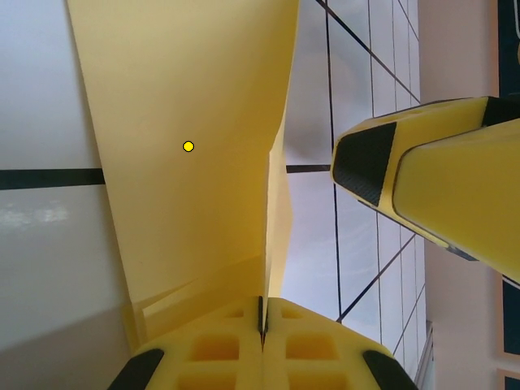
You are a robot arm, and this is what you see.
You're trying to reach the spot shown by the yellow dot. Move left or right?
Left for the spot shown by the yellow dot.
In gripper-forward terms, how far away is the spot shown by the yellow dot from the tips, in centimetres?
Looks like 2.9 cm.
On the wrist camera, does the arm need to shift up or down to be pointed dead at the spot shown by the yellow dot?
Up.
